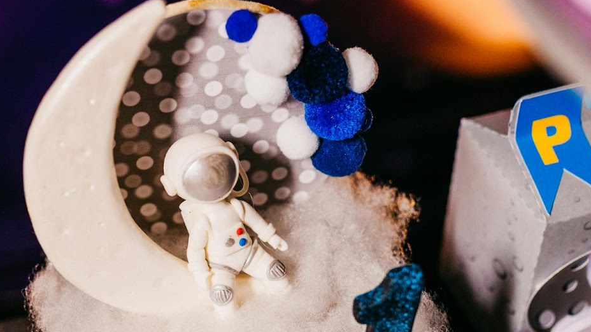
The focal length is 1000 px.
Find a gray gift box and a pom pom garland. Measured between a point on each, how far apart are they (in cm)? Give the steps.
Gray gift box: at (539, 240), depth ≈ 35.6 cm
Pom pom garland: at (309, 87), depth ≈ 31.9 cm
Offset across the image ≈ 9.8 cm
Depth offset = 35.6 - 31.9 = 3.7 cm
Total distance = √(offset across the image² + depth offset²) = √(9.8² + 3.7²) = 10.5 cm
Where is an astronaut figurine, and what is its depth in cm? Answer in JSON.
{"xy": [221, 218], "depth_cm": 33.3}
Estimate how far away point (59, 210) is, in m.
0.33
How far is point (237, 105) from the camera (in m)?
0.34
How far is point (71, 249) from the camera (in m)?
0.34
